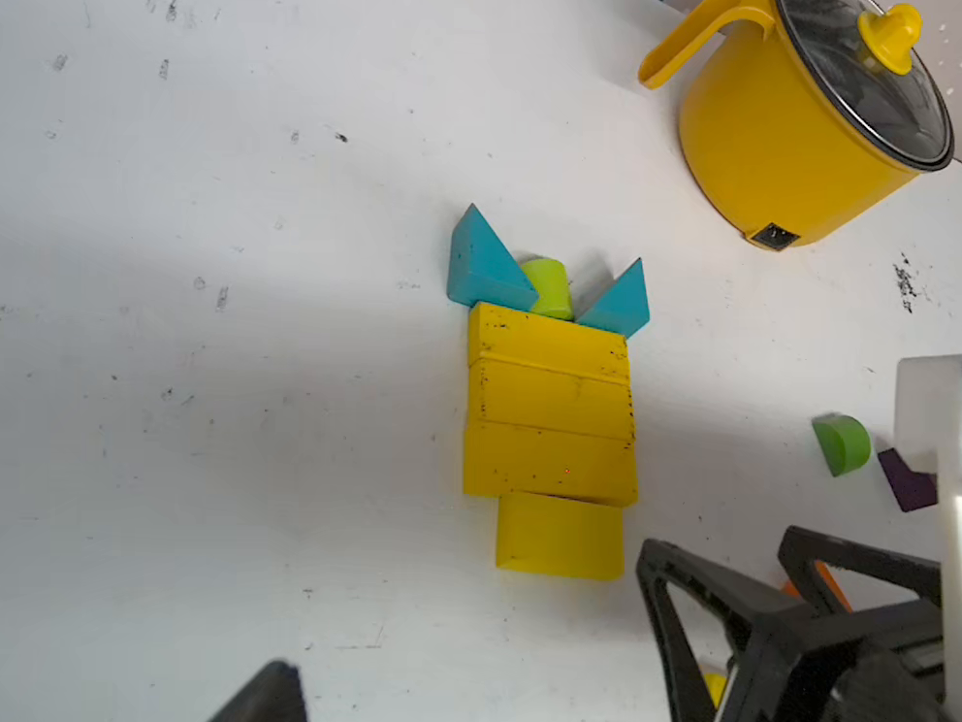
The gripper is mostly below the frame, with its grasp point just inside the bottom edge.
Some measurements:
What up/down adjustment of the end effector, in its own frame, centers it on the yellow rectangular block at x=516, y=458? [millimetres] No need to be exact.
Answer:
down by 106 mm
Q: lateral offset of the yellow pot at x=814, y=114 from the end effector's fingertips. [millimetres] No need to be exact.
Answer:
right by 151 mm
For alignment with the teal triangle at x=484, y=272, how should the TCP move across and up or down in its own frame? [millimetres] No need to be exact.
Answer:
left by 44 mm, down by 39 mm
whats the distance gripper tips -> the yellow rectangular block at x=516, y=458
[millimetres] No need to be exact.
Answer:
approximately 214 mm
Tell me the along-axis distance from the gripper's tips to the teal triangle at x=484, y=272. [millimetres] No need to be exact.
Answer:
approximately 237 mm
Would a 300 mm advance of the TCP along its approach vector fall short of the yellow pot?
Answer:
yes
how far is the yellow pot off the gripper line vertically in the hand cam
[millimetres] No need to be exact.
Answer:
up by 9 mm
